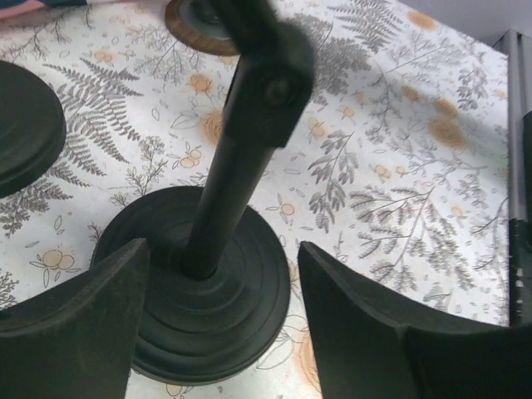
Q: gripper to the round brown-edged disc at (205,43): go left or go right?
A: left
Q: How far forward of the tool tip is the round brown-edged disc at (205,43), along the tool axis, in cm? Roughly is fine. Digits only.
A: 23
